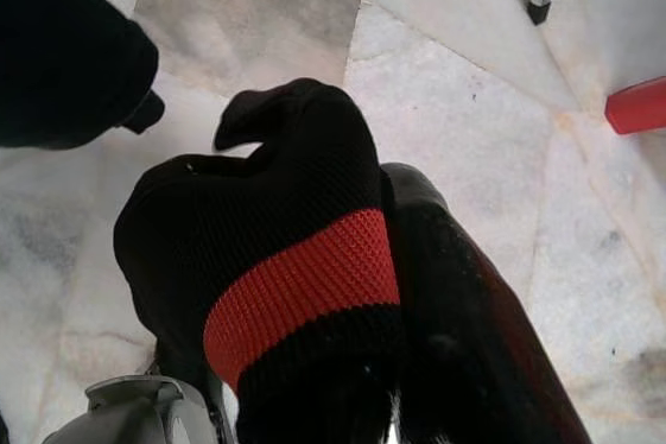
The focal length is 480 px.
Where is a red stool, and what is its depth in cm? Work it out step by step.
Pixel: (627, 118)
Edges: (633, 86), (643, 130)
Size in the image = √((643 − 633)² + (130 − 86)²) = 45 px
Physical size ≈ 6.7 cm
Distance from the camera = focal length × physical size ÷ size in the image = 480 × 6.7 ÷ 45 = 71.5 cm
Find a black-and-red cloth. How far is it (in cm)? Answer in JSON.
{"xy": [255, 259], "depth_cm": 6.1}
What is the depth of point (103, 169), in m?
0.586
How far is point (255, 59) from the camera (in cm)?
63.6
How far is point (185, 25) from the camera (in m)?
0.627
